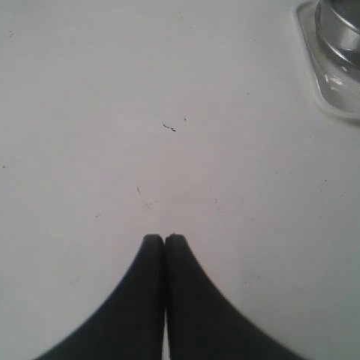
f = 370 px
Along the camera's viewing axis, the tray located at [340, 105] is 12.5 inches out.
The photo places the spot at pixel [145, 17] at a depth of 16.9 inches.
The camera sees the spot at pixel [144, 113] at a depth of 12.7 inches.
The range from the camera to the spot at pixel [148, 198] is 10.3 inches.
